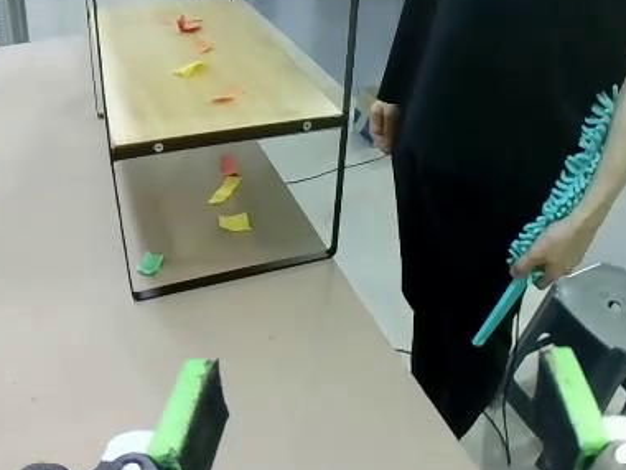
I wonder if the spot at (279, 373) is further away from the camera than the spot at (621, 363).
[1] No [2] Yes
1
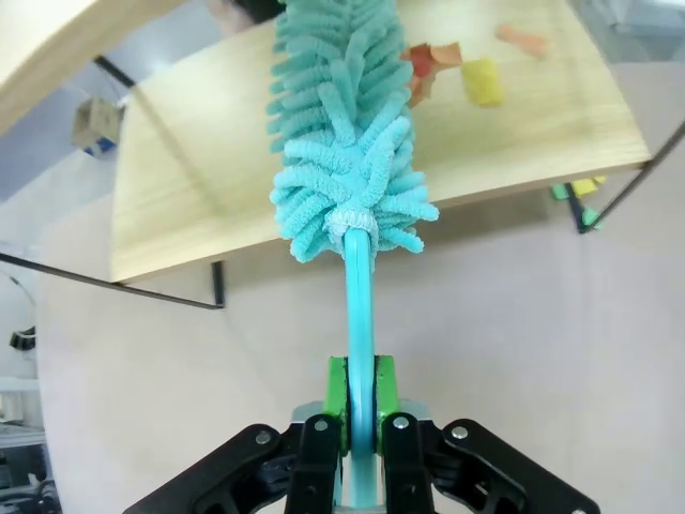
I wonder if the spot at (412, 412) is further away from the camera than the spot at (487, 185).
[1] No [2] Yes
1
